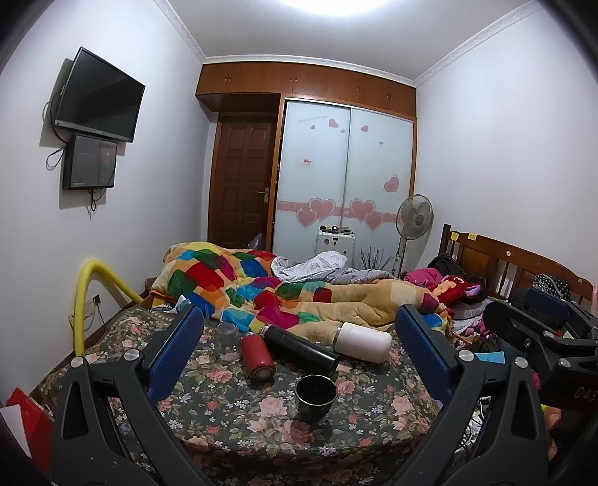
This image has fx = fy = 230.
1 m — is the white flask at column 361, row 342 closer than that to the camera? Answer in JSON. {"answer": true}
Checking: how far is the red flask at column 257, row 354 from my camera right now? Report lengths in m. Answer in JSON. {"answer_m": 0.449}
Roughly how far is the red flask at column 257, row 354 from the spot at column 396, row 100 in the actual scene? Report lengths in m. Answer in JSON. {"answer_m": 2.817}
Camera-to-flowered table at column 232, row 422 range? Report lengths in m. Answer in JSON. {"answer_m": 0.315}
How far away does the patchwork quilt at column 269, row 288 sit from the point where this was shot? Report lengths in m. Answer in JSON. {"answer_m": 1.049}
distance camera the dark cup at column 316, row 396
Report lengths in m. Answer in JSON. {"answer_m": 0.361}
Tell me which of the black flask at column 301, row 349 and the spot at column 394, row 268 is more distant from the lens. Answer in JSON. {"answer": "spot at column 394, row 268"}
